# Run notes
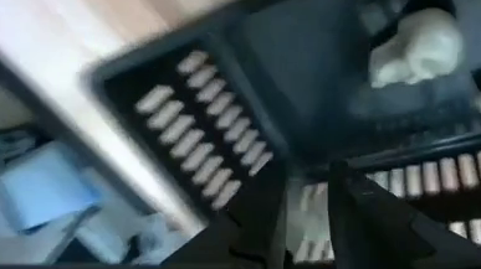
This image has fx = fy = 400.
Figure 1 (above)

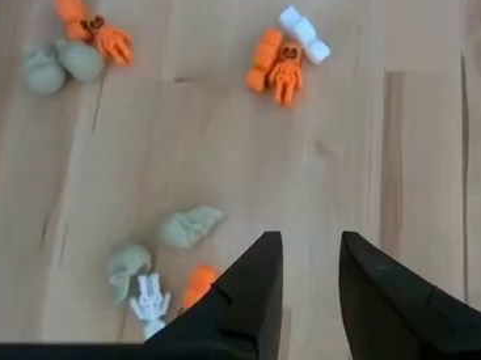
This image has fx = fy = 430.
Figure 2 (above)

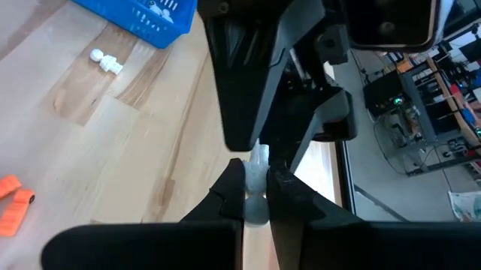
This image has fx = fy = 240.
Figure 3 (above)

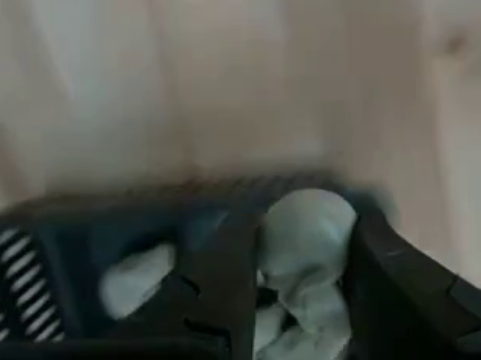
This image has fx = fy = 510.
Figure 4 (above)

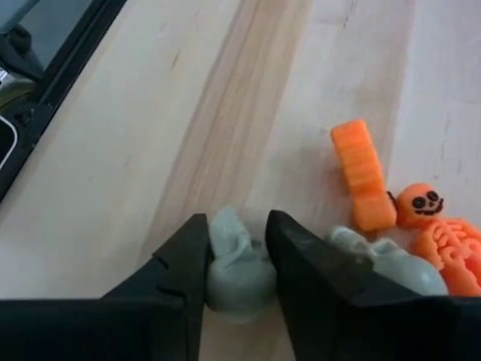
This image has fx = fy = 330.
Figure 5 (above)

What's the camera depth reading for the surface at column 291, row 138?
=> Approximately 12.4 cm
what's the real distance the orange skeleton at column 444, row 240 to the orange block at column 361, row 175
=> Approximately 2.8 cm
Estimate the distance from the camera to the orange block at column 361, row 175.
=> Approximately 10.3 cm
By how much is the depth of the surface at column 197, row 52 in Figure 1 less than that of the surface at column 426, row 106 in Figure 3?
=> 282.6 cm
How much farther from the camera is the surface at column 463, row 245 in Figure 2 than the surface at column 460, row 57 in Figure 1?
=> 9.3 cm
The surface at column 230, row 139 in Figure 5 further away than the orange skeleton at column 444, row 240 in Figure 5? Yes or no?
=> Yes
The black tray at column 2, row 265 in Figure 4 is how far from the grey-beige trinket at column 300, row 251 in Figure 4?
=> Approximately 14.4 cm
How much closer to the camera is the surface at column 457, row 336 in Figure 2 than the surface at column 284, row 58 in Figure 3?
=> 5.3 cm
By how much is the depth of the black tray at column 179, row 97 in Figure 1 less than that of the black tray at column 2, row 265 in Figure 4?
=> 5.2 cm
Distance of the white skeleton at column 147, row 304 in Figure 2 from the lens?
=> Approximately 21.8 cm
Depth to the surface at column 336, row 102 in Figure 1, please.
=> Approximately 16.2 cm
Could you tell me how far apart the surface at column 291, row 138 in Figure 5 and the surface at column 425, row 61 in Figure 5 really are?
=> Approximately 6.2 cm
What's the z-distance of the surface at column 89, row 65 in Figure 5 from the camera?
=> Approximately 15.0 cm
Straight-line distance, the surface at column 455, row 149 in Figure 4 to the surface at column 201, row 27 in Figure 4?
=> Approximately 10.1 cm
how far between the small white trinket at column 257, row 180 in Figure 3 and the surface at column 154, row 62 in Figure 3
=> Approximately 28.9 cm
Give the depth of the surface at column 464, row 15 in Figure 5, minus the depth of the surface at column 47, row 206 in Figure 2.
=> -11.1 cm
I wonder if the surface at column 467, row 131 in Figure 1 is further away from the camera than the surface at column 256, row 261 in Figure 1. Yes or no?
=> Yes
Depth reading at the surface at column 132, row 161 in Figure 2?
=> Approximately 24.9 cm
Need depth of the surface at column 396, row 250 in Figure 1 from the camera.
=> Approximately 6.3 cm
